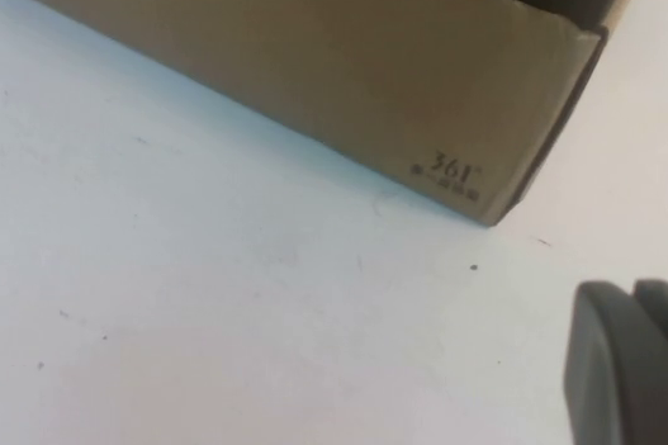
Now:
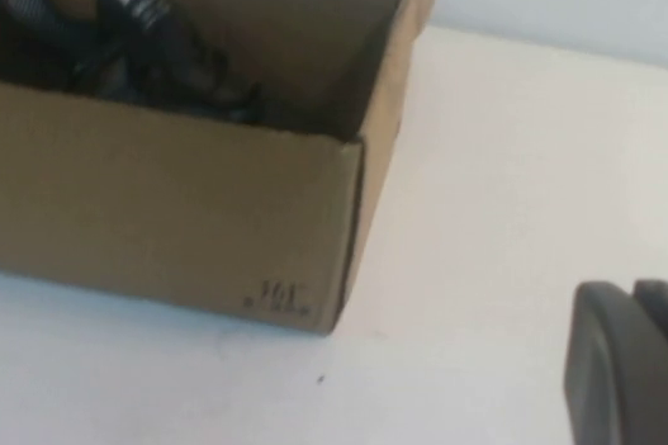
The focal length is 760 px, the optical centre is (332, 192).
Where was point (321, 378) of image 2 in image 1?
[474, 266]
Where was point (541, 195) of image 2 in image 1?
out of view
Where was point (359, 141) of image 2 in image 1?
[599, 32]
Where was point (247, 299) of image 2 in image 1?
[417, 169]
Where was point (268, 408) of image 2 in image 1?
[415, 281]
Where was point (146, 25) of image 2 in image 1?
out of view
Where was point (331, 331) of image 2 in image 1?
[495, 224]
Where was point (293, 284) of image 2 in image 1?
[471, 166]
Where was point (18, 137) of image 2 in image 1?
out of view
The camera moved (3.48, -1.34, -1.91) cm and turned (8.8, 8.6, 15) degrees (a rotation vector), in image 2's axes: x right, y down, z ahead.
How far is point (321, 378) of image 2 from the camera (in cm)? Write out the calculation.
Same point in image 1: (474, 266)
Lens distortion: small
With the camera's turn undone = (474, 266) rotated by (-8.8, -8.6, -15) degrees = (391, 358)
Disparity in x = 391 - 321 = 70 px
Pixels from centre = 391 - 332 = 59 px
Depth = (focal length * move right - pixels from centre * move ahead) / disparity = (760 * 3.48 - 59 * (-1.91)) / 70 = (2644.8 - (-112.69)) / 70 = 2757.49 / 70 = 39.4 cm
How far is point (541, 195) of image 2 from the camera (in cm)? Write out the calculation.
Same point in image 1: out of view, so can't triangulate
Estimated depth ~ 55.8 cm
